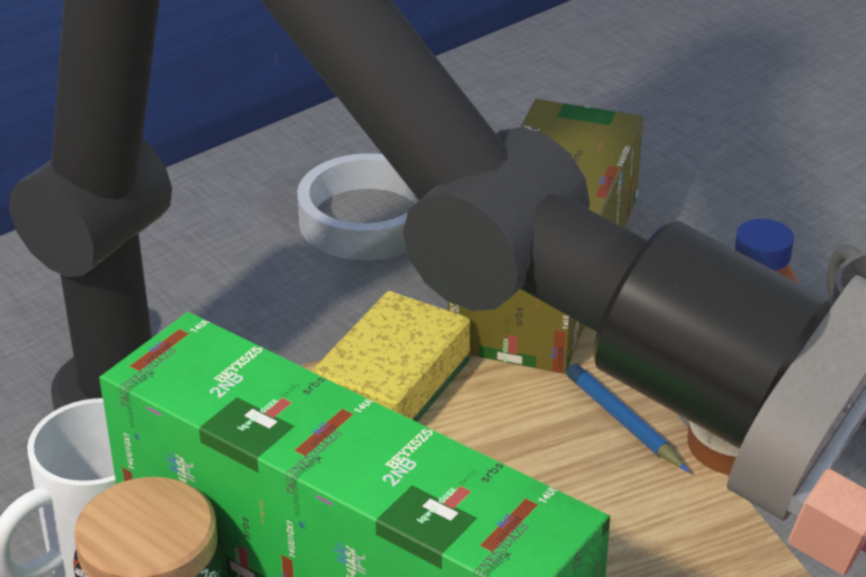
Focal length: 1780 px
Q1. I want to know how far the sponge @ 400,354 is from the camera.
A1. 1038 millimeters

Q2. Estimate depth: the point at 457,249.
A2. 765 millimeters

Q3. What's the camera depth reading for the point at 124,300?
A3. 965 millimeters

Q4. Could you estimate how far the point at 3,432 is from the camera?
A4. 1037 millimeters

Q5. Is it the case that the point at 239,365 is closer to the camera than the point at 401,358?
A5. yep

Q6. Depth of the pen @ 623,415 from the viewer?
A6. 1032 millimeters

